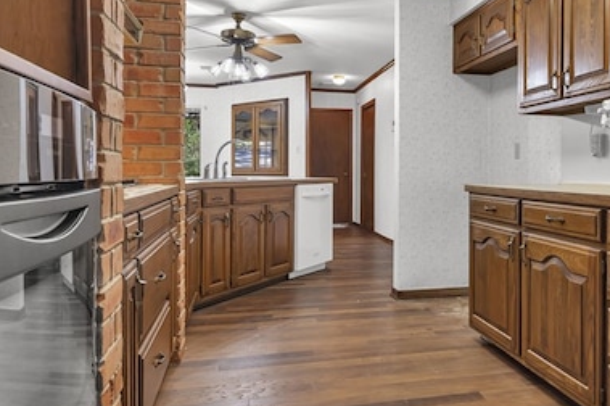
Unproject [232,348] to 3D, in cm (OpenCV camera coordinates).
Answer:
(-37, 76, 281)

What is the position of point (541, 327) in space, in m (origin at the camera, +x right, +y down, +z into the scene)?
(1.04, 0.55, 2.13)

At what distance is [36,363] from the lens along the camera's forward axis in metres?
0.84

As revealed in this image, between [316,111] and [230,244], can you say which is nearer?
[230,244]

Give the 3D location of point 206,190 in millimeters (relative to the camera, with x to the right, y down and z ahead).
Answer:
(-662, -95, 3567)

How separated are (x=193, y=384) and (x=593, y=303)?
1721mm

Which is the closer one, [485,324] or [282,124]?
[485,324]

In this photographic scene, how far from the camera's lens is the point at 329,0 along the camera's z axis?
3981mm

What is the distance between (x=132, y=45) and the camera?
7.92 feet

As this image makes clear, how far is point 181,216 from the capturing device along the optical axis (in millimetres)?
2641

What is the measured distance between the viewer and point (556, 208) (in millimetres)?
2002

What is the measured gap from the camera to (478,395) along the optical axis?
7.04 feet

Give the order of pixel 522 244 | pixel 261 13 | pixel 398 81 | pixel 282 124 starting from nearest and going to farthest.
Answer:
1. pixel 522 244
2. pixel 398 81
3. pixel 261 13
4. pixel 282 124

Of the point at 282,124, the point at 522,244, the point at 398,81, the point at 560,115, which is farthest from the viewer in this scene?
the point at 282,124

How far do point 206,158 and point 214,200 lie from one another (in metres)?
4.84

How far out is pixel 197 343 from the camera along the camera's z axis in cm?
290

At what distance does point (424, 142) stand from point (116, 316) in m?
2.65

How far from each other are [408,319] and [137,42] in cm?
222

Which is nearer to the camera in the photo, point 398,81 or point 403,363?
point 403,363

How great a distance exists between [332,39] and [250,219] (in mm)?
2303

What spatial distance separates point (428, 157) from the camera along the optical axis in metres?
3.59

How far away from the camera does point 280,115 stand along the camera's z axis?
7463mm

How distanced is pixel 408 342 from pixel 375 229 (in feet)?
14.7
